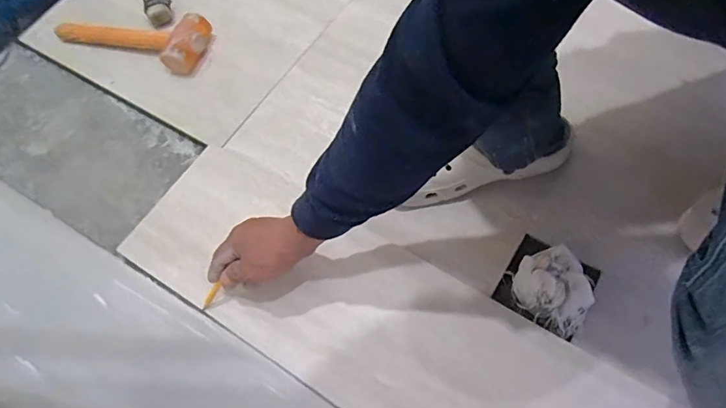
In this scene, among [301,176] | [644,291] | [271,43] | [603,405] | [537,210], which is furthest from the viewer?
[271,43]

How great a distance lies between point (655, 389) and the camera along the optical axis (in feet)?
1.629

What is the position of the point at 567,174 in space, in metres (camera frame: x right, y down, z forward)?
(0.287, -0.040, 0.636)

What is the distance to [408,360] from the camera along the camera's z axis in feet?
1.846

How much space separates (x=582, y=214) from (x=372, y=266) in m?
0.292

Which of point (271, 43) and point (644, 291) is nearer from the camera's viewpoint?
point (644, 291)

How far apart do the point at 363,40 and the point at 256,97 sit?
0.668ft

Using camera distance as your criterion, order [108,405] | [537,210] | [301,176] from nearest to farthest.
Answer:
1. [108,405]
2. [537,210]
3. [301,176]

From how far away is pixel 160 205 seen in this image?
2.423ft

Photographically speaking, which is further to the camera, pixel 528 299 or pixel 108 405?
pixel 528 299

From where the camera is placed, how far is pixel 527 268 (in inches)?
22.24

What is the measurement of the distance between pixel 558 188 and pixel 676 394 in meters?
0.279

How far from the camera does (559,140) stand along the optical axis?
60.9 centimetres

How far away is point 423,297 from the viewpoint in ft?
1.956

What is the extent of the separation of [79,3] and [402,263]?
85.1 cm

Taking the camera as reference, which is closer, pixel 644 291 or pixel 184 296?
pixel 644 291

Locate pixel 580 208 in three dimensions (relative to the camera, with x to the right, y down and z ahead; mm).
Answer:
(297, 7, 617)

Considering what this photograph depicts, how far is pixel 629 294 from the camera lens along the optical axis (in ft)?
1.854

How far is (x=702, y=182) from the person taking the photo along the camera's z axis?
57.6 centimetres

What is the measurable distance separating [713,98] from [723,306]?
517mm

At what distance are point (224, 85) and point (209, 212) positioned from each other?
23.7cm

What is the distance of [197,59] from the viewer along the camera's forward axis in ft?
2.768

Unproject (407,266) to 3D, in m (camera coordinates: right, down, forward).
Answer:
(0.060, 0.081, 0.620)
